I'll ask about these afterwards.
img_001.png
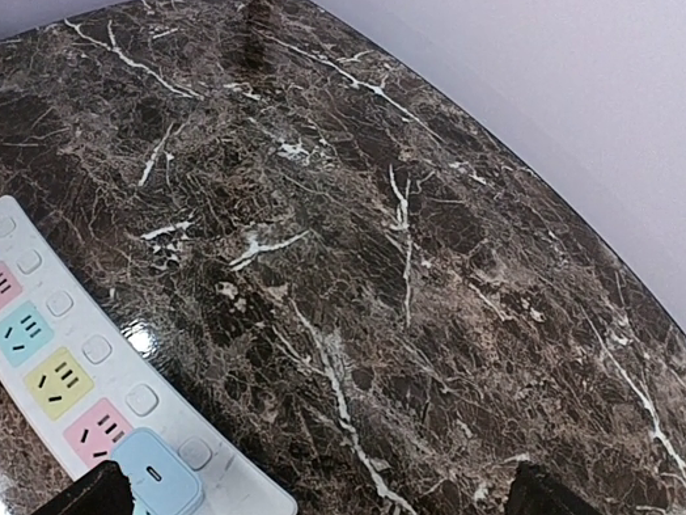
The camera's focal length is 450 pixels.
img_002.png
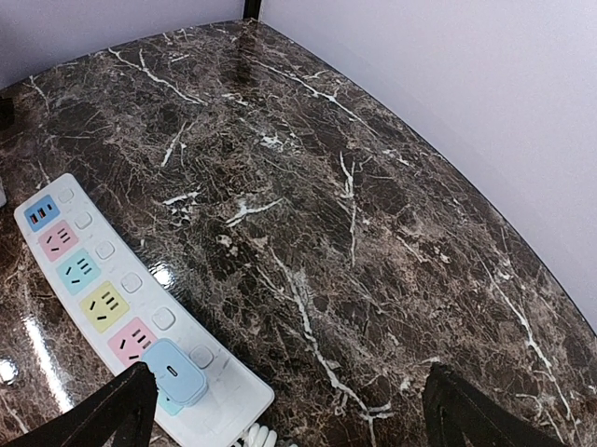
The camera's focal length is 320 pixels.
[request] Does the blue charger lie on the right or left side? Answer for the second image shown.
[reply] left
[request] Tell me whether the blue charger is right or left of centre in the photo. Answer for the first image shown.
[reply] left
